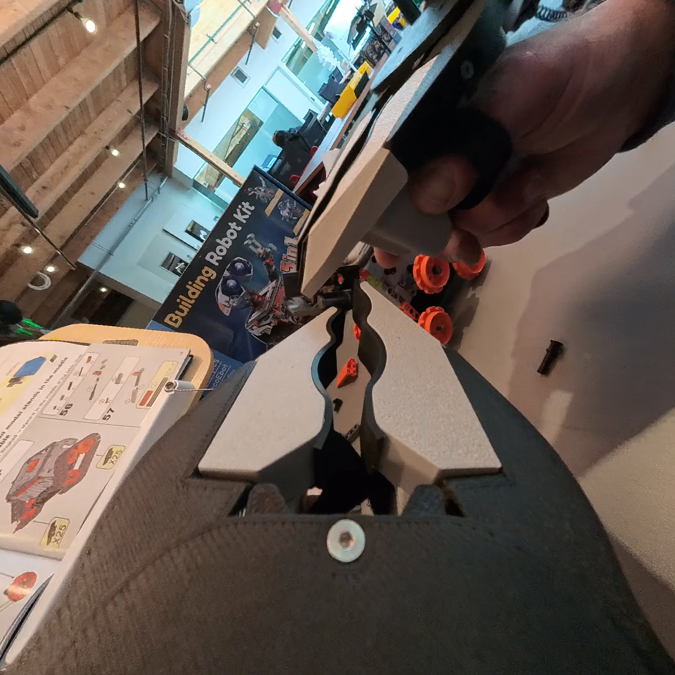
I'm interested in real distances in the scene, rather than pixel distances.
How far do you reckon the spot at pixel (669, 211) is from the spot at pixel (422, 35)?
I get 193 millimetres.

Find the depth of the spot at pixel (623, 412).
Estimated at 159 millimetres.

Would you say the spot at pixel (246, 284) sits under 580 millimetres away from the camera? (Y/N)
Y

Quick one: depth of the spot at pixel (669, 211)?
Roughly 186 millimetres from the viewpoint.

